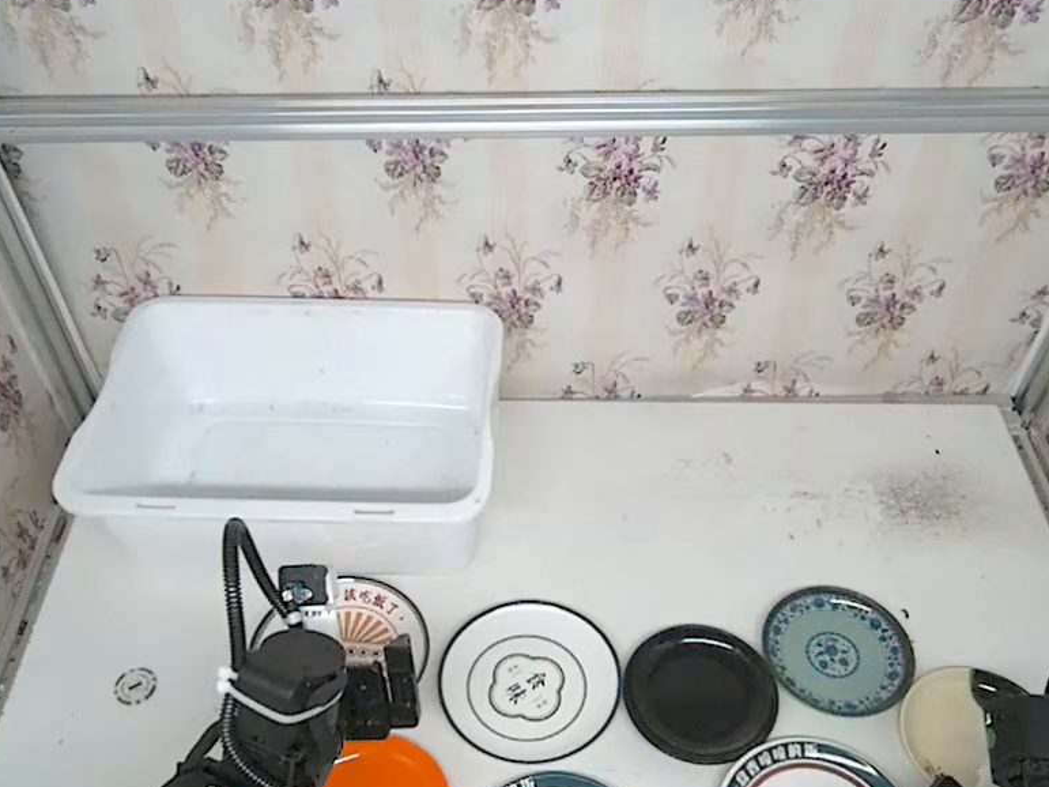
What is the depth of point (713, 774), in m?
0.920
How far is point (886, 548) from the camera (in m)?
1.113
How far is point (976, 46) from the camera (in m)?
0.975
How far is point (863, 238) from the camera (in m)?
1.137
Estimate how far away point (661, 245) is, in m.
1.153
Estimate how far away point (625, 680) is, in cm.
97.0
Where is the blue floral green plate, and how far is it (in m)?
(842, 654), 1.011 m
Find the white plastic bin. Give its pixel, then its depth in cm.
(348, 437), 119.8 cm
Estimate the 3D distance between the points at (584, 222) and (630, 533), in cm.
35.6
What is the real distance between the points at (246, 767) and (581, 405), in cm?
73.2
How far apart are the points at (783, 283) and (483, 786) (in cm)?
68.1
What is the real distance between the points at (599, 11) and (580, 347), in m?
0.397
